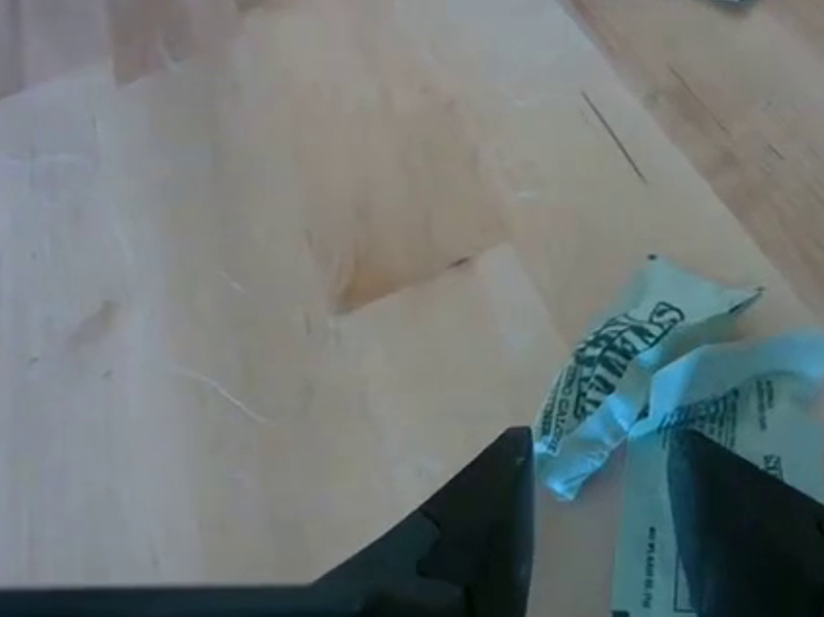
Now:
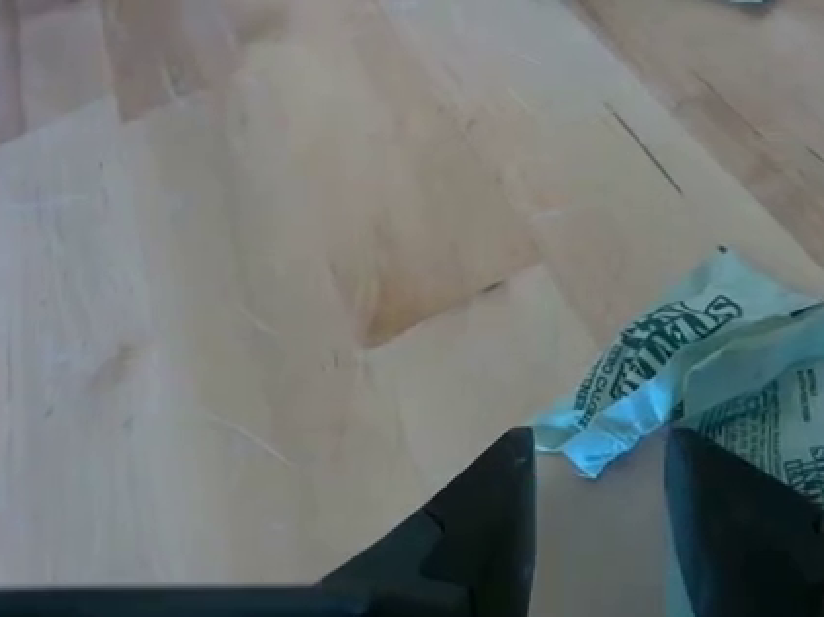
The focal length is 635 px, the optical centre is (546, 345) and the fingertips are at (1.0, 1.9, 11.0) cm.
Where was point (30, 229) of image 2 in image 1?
[23, 185]
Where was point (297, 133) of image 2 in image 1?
[285, 103]
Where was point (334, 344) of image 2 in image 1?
[307, 311]
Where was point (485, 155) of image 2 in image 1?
[463, 135]
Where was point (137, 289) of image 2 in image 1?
[123, 249]
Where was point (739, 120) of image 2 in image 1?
[706, 113]
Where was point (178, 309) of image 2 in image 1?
[161, 270]
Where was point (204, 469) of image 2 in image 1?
[179, 424]
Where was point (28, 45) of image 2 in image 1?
[29, 7]
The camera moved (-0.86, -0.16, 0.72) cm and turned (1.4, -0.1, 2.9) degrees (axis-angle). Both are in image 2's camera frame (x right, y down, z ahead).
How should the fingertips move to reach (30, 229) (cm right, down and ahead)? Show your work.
Match in image 1: (23, 185)
Lens distortion: small
With the camera's turn undone = (23, 185) rotated by (-1.4, 0.1, -2.9) degrees = (21, 228)
Parallax in x = 21 - 30 = -9 px, too small to triangulate
Depth by eye ~ 17.6 cm
Right of the camera ~ -14.5 cm
Down from the camera ~ -3.3 cm
From the fingertips = (right, down, depth) - fingertips = (-14.5, -3.3, 17.6) - (1.0, 1.9, 11.0) = (-15.5, -5.2, 6.6) cm
Between the fingers? no
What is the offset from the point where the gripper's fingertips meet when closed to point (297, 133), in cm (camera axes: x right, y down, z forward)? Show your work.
Match in image 1: (285, 103)
Lens distortion: small
With the camera's turn undone = (285, 103) rotated by (-1.4, 0.1, -2.9) degrees = (277, 134)
Parallax in x = 277 - 297 = -20 px
Pixels from centre = 277 - 546 = -269 px
Depth = (focal length * move right - pixels from centre * move ahead) / parallax = (635 * (-0.86) - (-269) * 0.72) / (-20) = (-546.1 - (-193.68)) / (-20) = -352.42 / (-20) = 17.6 cm
Right of the camera = (x - centre x) * depth / focal length = (297 - 546) * 17.6 / 635 = -6.9 cm
Down from the camera = (y - centre y) * depth / focal length = (133 - 345) * 17.6 / 635 = -5.9 cm
From the fingertips = (right, down, depth) - fingertips = (-6.9, -5.9, 17.6) - (1.0, 1.9, 11.0) = (-7.9, -7.8, 6.6) cm
Between the fingers? no
